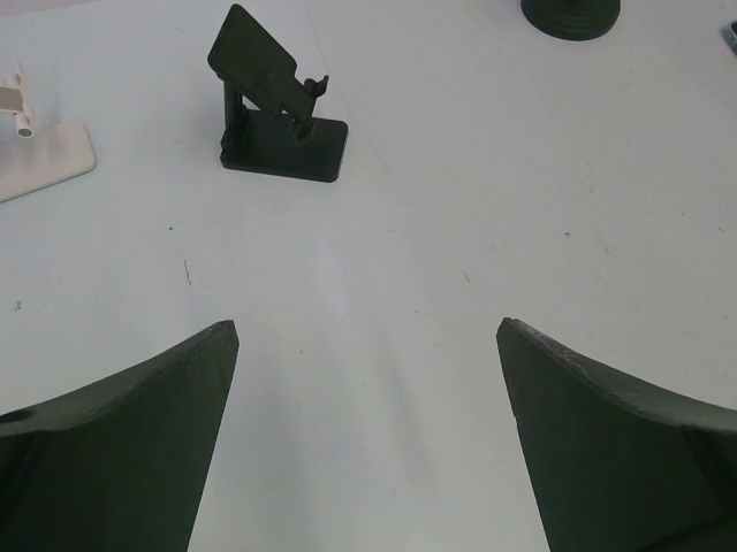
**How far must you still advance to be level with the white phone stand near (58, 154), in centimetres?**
28.3

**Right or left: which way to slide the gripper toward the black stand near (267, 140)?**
left

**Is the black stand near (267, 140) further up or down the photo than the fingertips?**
up

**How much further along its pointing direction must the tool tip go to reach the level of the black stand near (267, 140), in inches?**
11.8

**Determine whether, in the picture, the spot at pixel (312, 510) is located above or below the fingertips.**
below

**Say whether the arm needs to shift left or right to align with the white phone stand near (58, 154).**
left

